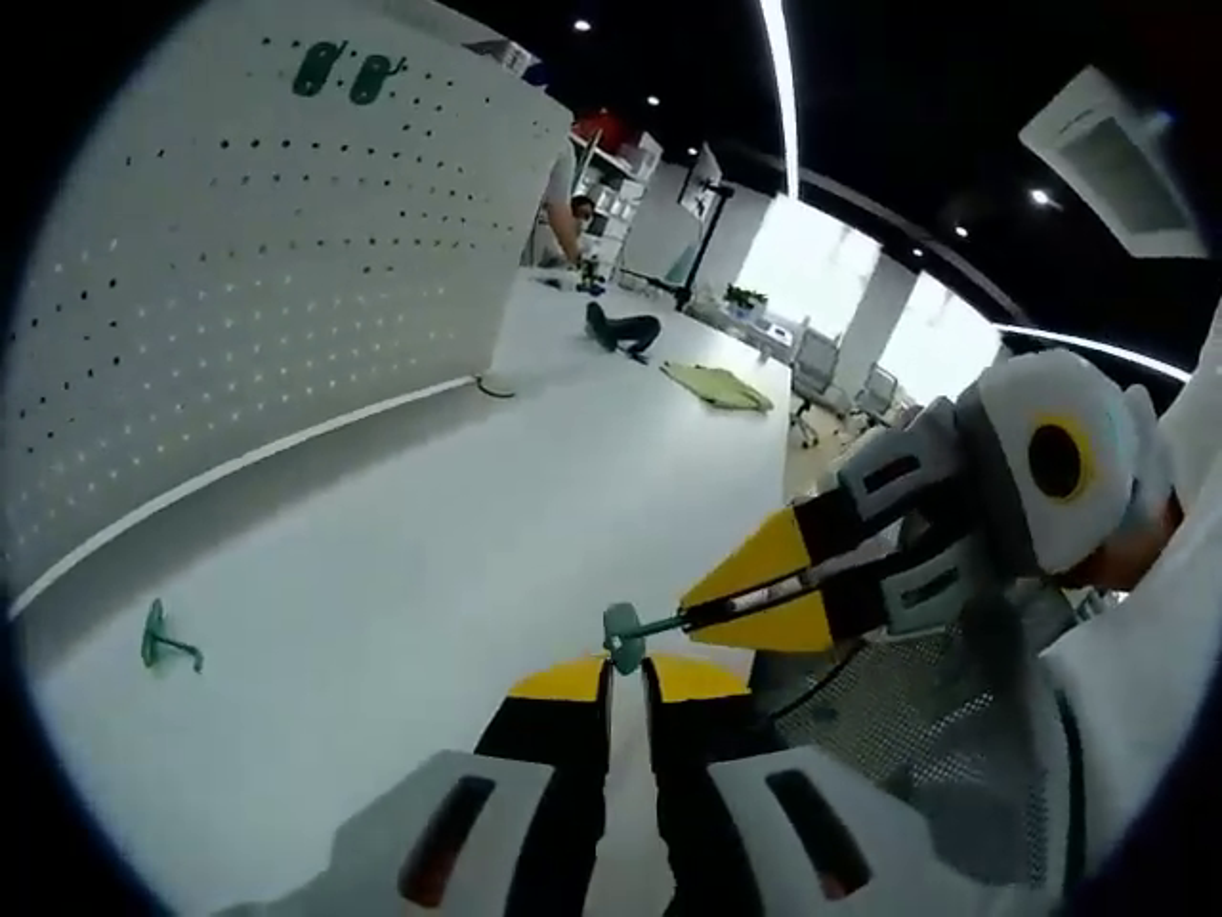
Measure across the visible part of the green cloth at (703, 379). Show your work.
Real size ≈ 25.3 cm
Opposite edges: (667, 361), (766, 411)
Size in the image = √((766 − 667)² + (411 − 361)²) = 111 px
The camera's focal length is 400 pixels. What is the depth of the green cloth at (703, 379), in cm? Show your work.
Depth = focal length × real size / size in the image = 400 × 25.3 / 111 = 91.2 cm
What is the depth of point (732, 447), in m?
0.62
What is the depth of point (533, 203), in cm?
39.9
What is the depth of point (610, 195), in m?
3.51
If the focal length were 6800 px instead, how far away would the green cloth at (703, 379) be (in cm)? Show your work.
Depth = focal length × real size / size in the image = 6800 × 25.3 / 111 = 1549.9 cm
